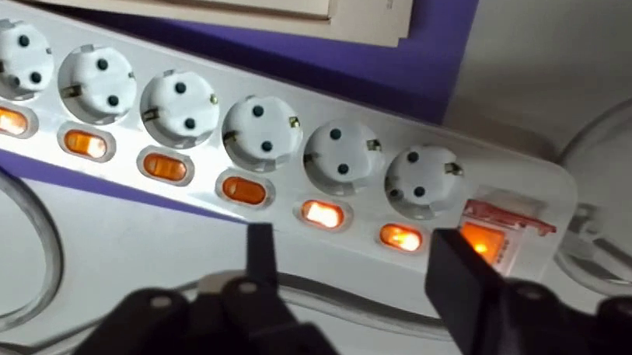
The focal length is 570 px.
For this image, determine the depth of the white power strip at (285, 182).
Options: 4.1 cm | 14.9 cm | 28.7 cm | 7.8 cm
28.7 cm
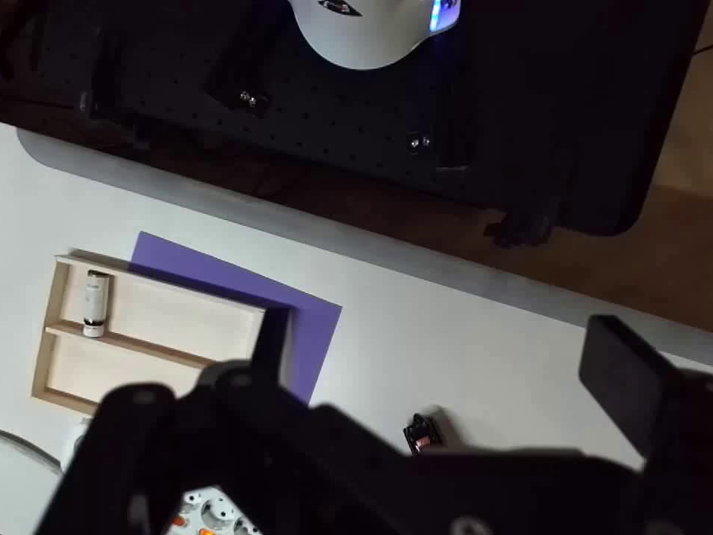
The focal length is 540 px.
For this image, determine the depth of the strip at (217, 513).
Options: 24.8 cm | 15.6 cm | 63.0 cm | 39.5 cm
63.0 cm
